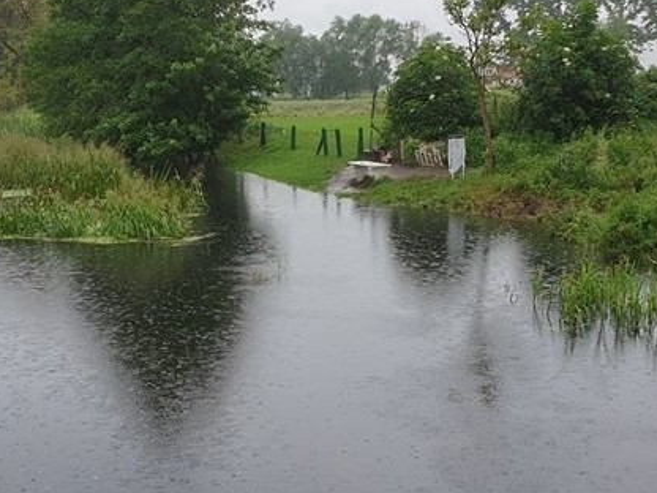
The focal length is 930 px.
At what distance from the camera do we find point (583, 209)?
18.4 meters

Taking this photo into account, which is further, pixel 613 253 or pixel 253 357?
pixel 613 253

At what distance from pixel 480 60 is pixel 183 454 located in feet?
60.7

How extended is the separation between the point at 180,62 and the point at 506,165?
34.4ft

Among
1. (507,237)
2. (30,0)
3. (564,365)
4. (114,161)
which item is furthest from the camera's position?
(30,0)

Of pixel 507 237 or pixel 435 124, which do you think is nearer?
pixel 507 237

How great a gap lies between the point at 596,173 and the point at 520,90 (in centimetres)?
704

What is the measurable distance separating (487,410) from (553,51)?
19152mm

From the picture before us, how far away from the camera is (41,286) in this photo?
43.7 feet

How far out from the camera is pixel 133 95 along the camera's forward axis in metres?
28.3

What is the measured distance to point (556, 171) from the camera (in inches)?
834

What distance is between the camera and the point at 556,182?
2081 cm

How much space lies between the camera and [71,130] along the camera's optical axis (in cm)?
3082

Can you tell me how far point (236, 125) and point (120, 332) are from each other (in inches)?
778

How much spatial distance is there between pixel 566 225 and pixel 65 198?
33.6 ft

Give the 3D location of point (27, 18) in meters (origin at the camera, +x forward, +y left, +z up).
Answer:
(57.69, 18.85, 14.31)

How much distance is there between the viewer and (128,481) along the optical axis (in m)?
6.84

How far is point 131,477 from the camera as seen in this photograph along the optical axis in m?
6.90

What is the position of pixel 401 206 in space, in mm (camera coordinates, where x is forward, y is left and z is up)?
(22643, -1760, 980)

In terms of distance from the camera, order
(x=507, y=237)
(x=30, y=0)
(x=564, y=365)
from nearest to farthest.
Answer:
(x=564, y=365) < (x=507, y=237) < (x=30, y=0)

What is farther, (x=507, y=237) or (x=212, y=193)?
(x=212, y=193)

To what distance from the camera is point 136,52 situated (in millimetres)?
28411

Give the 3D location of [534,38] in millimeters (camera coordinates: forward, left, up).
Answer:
(28146, -6130, 6206)
